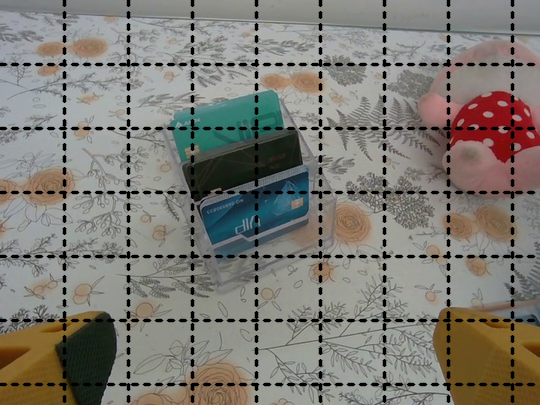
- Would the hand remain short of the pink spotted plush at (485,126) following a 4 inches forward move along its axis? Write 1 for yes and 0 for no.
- 1
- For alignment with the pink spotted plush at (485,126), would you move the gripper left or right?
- Right
